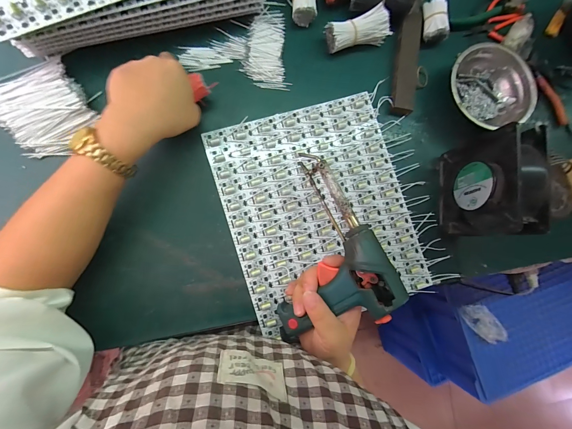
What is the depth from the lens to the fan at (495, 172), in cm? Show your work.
Edge pixels: (511, 123), (510, 234)
Actual span parallel to the image plane ≈ 13.7 cm
Span in pixels = √((511 − 510)² + (234 − 123)²) = 111 px
Focal length ≈ 270 px
Depth = focal length × actual span / span in pixels = 270 × 13.7 / 111 = 33.3 cm
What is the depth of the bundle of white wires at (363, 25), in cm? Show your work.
Edge pixels: (327, 44), (389, 20)
Actual span parallel to the image plane ≈ 9.4 cm
Span in pixels = √((389 − 327)² + (44 − 20)²) = 66 px
Depth = focal length × actual span / span in pixels = 270 × 9.4 / 66 = 38.5 cm
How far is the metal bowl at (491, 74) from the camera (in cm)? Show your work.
Edge pixels: (492, 42), (492, 130)
Actual span parallel to the image plane ≈ 12.8 cm
Span in pixels = 130 − 42 = 88 px
Depth = focal length × actual span / span in pixels = 270 × 12.8 / 88 = 39.3 cm
